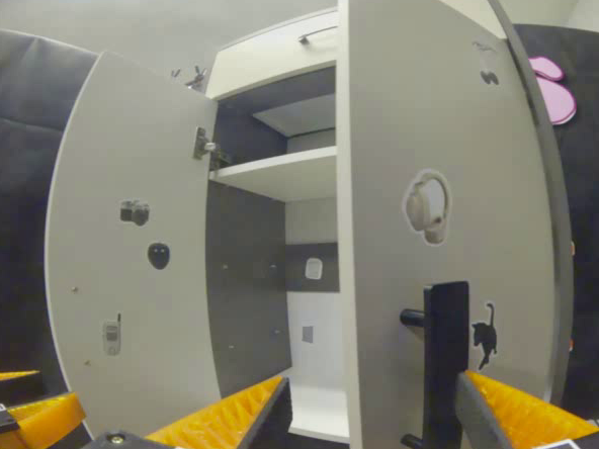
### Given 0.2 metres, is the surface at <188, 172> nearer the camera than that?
no

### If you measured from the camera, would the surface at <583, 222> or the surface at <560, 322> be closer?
the surface at <560, 322>

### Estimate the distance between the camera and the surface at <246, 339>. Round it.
0.56 metres

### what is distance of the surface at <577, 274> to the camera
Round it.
0.47 metres

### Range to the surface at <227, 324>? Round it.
0.52 metres

